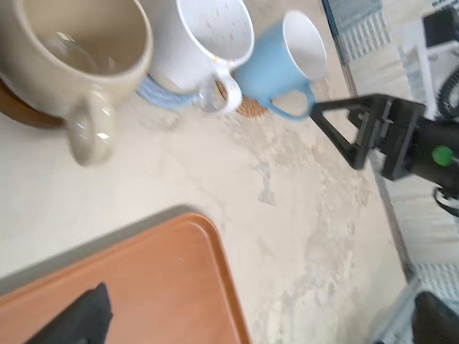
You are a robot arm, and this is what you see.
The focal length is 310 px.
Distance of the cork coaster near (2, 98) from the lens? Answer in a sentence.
I'd say 9.4 inches.
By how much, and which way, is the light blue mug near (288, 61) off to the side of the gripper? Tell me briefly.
Maybe 1.4 inches to the right.
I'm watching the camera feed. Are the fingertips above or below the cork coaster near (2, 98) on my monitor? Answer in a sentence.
In the photo, the fingertips are below the cork coaster near (2, 98).
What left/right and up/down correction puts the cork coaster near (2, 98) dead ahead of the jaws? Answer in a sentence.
Move the gripper 7.6 inches to the left and 0.0 inches up.
